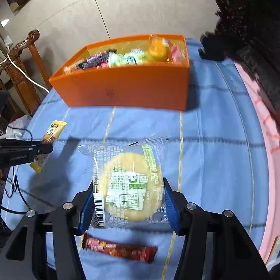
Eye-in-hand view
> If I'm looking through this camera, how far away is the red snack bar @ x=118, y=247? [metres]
0.151 m
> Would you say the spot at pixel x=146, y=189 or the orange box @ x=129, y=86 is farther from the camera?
The orange box @ x=129, y=86
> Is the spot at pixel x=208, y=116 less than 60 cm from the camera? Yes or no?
Yes
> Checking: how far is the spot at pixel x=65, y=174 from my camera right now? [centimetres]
24.3 cm
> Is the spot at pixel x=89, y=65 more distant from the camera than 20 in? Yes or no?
No
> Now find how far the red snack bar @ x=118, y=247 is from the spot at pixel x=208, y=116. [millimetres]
302 mm
